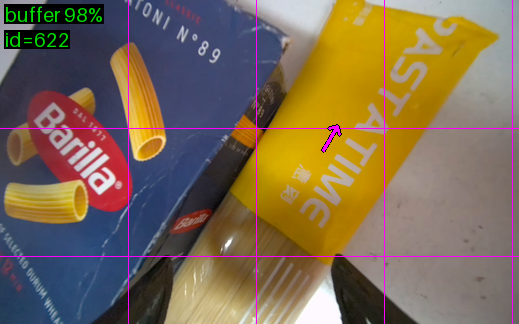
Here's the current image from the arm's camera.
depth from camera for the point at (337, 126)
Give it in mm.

102 millimetres

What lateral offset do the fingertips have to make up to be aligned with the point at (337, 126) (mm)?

right by 51 millimetres

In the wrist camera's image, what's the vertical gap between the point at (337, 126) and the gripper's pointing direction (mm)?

up by 58 millimetres

